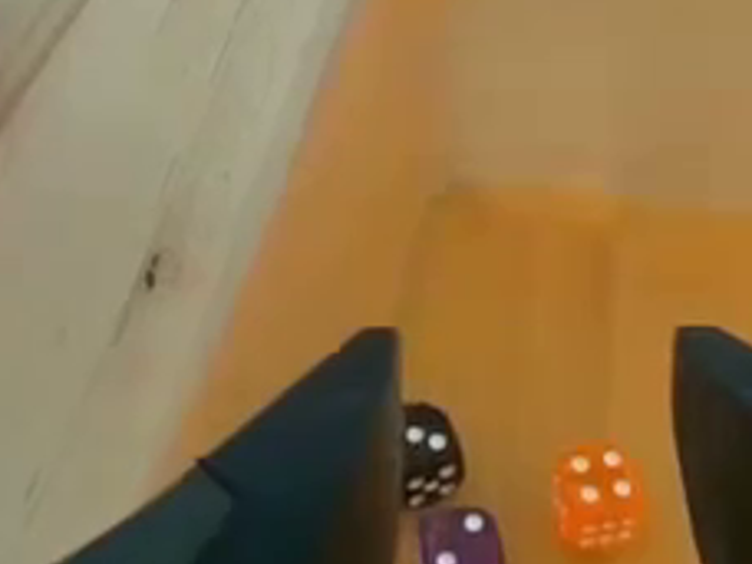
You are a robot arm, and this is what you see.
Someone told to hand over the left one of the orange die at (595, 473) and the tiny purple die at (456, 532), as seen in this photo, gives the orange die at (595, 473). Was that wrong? yes
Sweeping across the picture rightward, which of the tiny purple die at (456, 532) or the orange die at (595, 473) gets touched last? the orange die
